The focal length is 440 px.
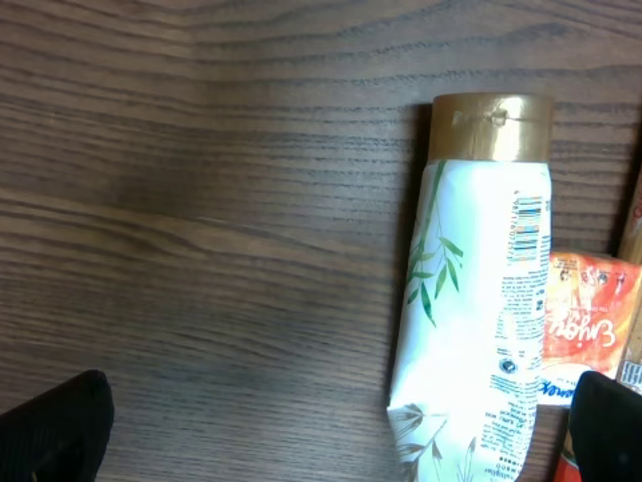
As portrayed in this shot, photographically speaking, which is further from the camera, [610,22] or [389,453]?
[389,453]

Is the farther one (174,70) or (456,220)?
(174,70)

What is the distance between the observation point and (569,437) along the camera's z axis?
83mm

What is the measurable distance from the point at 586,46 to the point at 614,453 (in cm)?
19.7

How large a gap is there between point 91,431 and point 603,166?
236mm

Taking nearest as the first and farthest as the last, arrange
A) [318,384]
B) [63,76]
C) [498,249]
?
[498,249] → [63,76] → [318,384]

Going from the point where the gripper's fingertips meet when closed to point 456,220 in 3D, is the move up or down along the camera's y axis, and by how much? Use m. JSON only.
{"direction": "up", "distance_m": 0.042}

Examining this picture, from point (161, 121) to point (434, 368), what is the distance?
162mm

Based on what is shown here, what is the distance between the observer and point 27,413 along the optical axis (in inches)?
2.91

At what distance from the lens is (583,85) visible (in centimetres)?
20.2

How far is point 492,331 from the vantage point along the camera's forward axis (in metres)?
0.176

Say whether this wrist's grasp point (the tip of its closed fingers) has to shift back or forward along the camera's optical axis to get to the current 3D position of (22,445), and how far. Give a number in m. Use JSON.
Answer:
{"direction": "back", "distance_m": 0.026}

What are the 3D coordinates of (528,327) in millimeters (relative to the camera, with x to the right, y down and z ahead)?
(86, 36, 176)

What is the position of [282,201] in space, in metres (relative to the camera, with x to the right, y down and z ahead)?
(-0.018, -0.018, 0.204)

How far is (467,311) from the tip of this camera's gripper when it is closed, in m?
0.099

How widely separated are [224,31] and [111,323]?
0.473 ft

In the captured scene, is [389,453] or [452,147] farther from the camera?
[389,453]

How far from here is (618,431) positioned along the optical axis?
72mm

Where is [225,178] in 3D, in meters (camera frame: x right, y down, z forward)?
(-0.044, -0.028, 0.201)

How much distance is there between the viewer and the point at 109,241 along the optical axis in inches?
7.99

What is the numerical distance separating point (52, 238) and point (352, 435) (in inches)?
6.93

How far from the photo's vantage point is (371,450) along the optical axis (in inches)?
9.10

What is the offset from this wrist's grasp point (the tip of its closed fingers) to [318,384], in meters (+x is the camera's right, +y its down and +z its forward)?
(-0.003, 0.040, 0.127)

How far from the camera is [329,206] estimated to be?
20.6 cm

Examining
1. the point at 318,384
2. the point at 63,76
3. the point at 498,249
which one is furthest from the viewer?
the point at 318,384

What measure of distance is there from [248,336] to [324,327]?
0.038 m

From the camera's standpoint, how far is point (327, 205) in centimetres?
20.6
